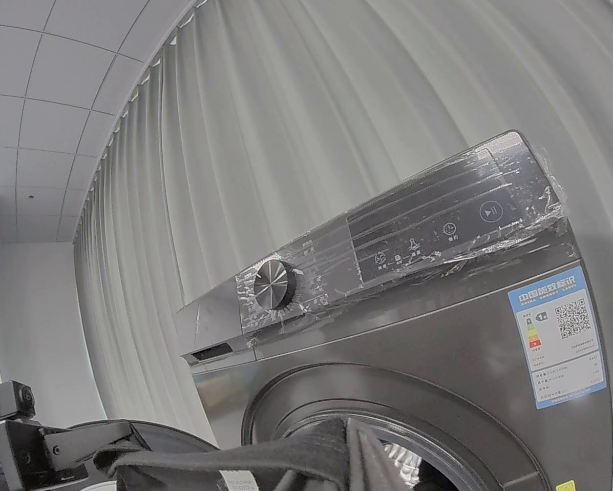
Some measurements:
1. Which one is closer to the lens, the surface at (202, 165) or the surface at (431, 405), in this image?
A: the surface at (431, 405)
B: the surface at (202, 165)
A
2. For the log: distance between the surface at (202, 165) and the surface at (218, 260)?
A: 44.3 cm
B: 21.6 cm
A
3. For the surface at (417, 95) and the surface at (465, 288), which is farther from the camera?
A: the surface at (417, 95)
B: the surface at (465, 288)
A
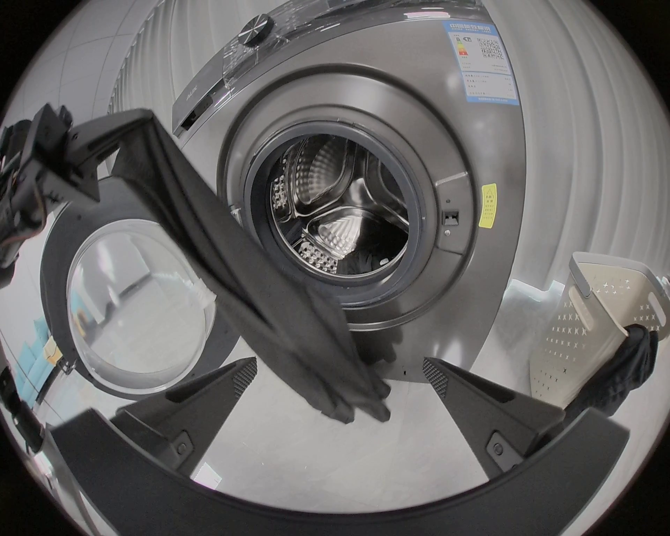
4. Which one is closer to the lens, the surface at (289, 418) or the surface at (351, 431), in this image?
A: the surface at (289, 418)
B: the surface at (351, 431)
B
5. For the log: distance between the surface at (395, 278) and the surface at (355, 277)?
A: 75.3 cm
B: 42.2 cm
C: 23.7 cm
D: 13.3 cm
D
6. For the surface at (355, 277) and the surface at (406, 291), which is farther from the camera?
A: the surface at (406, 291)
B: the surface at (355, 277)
B
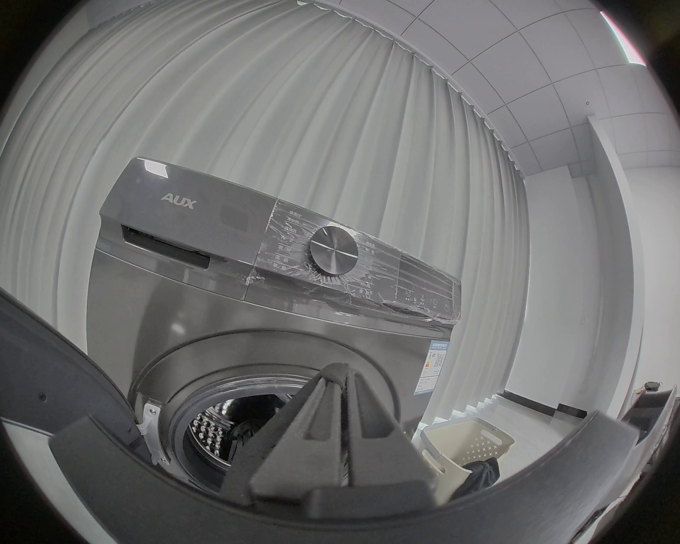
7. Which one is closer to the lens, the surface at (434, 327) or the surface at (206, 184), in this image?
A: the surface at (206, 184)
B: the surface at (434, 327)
A
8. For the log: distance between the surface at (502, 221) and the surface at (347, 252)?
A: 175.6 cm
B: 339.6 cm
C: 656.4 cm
A
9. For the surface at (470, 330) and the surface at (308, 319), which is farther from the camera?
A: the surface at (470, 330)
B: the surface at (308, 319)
A
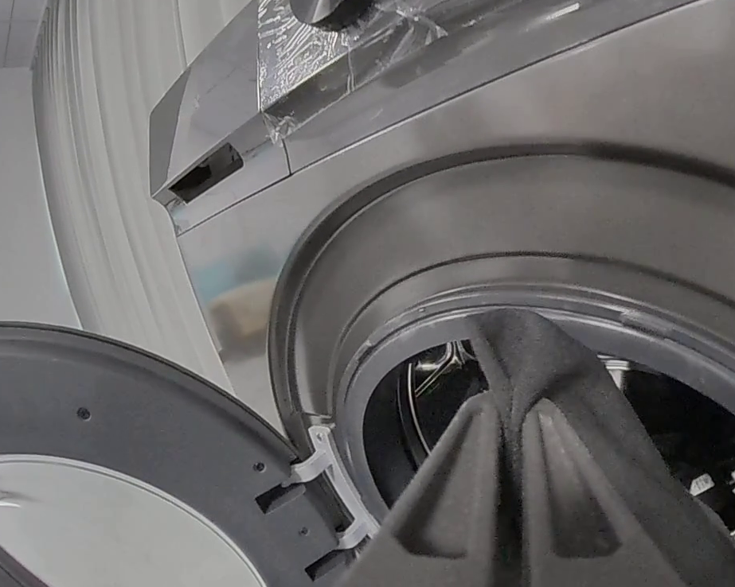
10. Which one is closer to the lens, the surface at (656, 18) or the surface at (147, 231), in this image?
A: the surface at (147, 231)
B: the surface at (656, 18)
B
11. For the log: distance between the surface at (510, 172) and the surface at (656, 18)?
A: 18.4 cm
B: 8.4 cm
B
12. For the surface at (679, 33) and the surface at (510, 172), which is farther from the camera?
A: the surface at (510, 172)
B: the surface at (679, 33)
A
